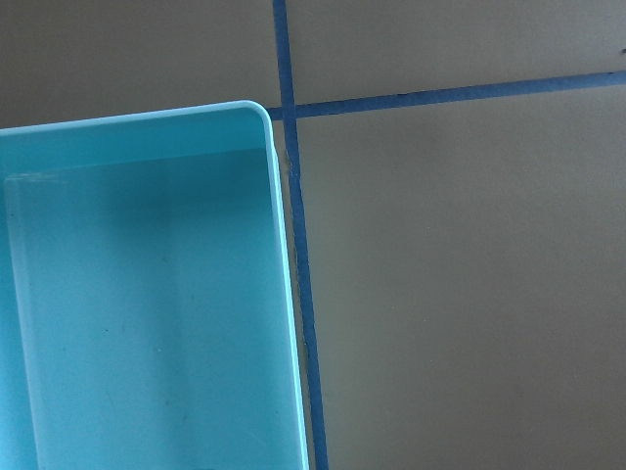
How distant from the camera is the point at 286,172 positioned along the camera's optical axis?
14.07 inches

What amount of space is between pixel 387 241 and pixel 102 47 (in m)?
0.273

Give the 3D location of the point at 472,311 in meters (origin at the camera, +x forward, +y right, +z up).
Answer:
(0.358, 0.125, -0.062)

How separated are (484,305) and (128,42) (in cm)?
35.0

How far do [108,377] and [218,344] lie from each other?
0.096 meters

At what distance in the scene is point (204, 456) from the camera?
1.209ft

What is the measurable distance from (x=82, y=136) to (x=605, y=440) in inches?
17.51

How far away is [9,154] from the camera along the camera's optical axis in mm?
308

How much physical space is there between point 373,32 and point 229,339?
0.266 meters

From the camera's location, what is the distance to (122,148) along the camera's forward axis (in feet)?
1.051

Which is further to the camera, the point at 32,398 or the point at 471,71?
the point at 32,398

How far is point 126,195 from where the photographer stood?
36.1 centimetres

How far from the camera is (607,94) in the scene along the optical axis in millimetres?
345

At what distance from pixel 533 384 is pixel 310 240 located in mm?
211

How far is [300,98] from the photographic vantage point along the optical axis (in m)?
0.354

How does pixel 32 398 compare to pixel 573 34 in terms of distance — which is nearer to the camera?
pixel 573 34

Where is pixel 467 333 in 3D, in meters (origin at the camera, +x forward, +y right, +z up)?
(0.359, 0.121, -0.079)

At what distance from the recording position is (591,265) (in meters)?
0.352

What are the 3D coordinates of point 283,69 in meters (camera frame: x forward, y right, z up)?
(0.354, -0.024, 0.129)

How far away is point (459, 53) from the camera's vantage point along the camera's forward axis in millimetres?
348
